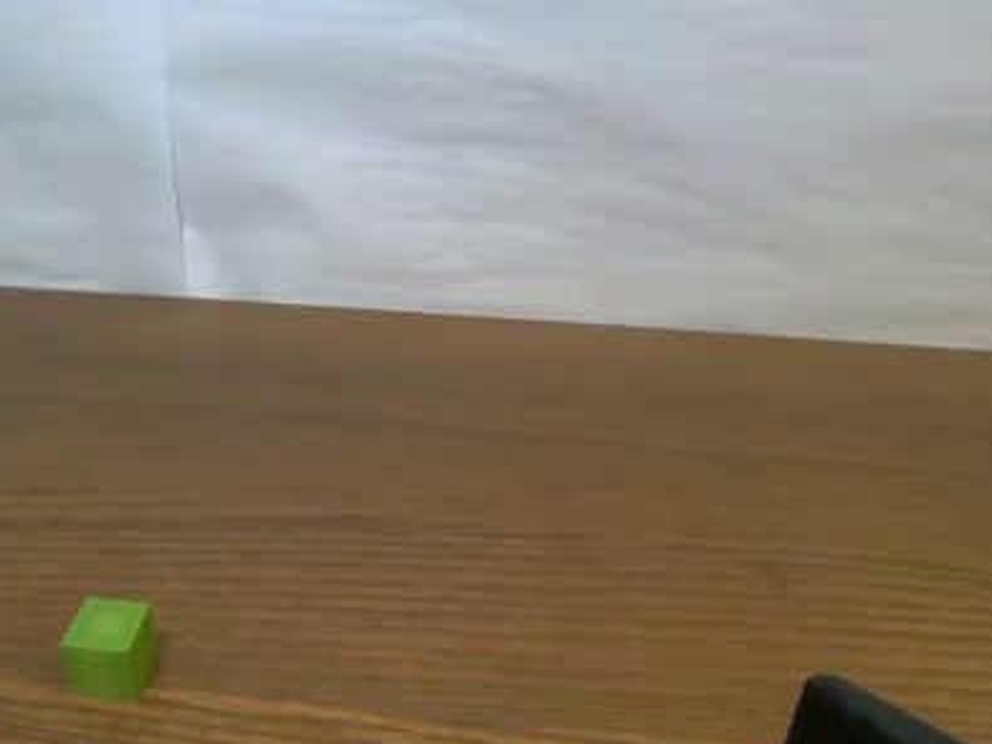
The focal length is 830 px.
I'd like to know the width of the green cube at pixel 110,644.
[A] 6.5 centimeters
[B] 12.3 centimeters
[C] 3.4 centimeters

[C]

